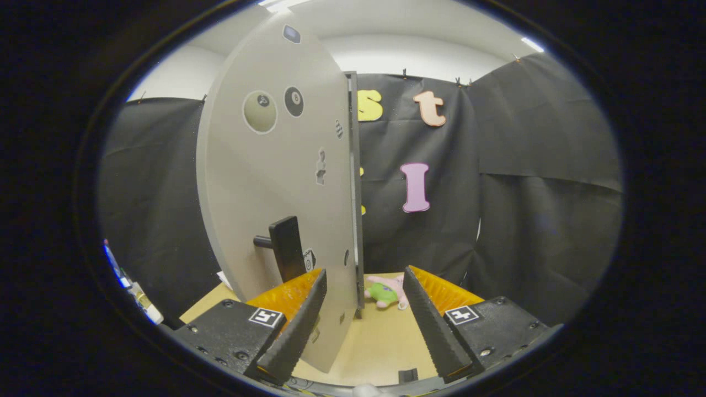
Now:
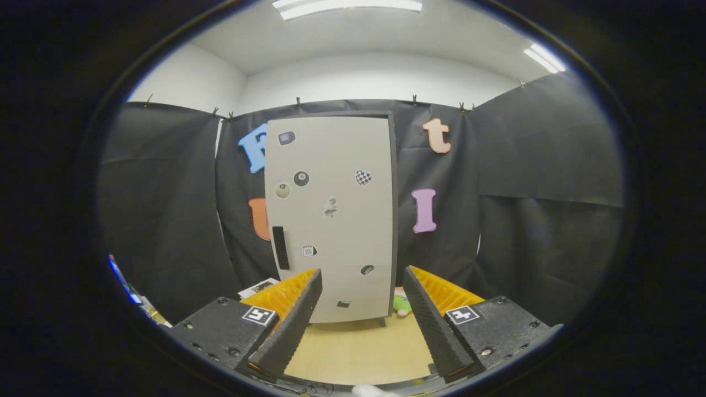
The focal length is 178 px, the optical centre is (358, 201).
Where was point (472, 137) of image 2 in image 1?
[470, 112]
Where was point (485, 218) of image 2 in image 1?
[486, 199]
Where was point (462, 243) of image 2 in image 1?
[459, 228]
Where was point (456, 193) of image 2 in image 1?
[452, 170]
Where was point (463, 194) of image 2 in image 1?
[460, 172]
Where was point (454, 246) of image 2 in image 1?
[450, 231]
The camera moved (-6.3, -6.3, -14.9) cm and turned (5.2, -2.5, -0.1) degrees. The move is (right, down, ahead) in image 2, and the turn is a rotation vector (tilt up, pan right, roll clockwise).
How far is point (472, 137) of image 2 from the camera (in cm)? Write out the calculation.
Match in image 1: (470, 112)
Lens distortion: too large to triangulate
Depth by eye ≈ 96.2 cm
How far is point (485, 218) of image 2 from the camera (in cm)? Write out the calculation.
Match in image 1: (486, 199)
Lens distortion: too large to triangulate
Depth by eye ≈ 93.4 cm
